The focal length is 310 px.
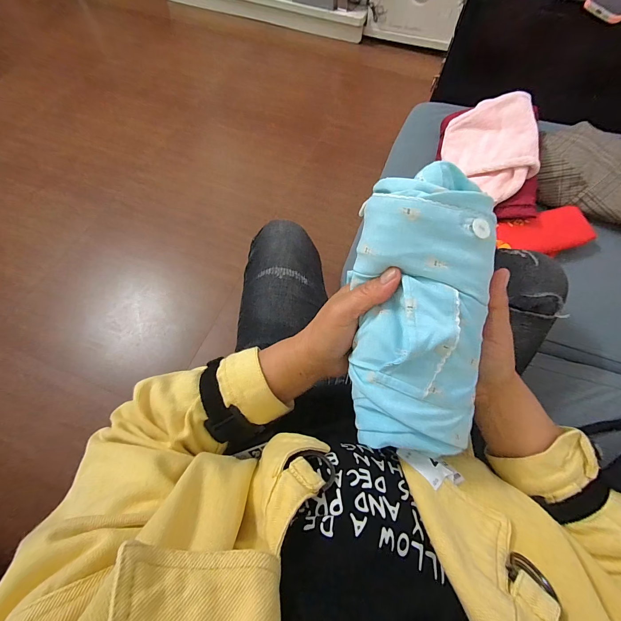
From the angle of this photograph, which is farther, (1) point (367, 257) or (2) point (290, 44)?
(2) point (290, 44)

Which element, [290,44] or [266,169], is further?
[290,44]

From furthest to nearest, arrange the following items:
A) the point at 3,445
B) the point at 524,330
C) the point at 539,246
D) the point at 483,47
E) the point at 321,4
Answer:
1. the point at 321,4
2. the point at 3,445
3. the point at 483,47
4. the point at 539,246
5. the point at 524,330

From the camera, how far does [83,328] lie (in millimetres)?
1074

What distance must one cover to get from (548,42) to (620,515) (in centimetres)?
94.5

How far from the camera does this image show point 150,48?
1.911 metres

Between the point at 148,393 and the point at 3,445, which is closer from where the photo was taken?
the point at 148,393

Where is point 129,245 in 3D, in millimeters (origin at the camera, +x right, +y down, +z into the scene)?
(-697, -250, 1205)

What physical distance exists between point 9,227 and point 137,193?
0.502 metres

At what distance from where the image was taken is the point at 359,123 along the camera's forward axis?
151.9 cm

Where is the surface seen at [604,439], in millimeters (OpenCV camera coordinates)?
(468, 205, 498)

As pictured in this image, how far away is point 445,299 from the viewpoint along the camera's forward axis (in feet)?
0.763

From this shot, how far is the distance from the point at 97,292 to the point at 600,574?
135.8cm

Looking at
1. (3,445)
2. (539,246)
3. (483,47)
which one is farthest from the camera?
(3,445)

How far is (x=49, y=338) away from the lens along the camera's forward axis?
1.047 meters

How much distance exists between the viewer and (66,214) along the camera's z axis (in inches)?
49.37

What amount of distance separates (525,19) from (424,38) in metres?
1.381

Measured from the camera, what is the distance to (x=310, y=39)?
6.111ft

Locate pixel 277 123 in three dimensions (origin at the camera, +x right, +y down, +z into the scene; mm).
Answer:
(-164, -938, 1571)

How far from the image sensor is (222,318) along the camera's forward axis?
3.455ft

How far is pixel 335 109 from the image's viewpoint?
160.0 centimetres

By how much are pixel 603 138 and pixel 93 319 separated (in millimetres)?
1511

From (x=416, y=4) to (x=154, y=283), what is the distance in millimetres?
1989
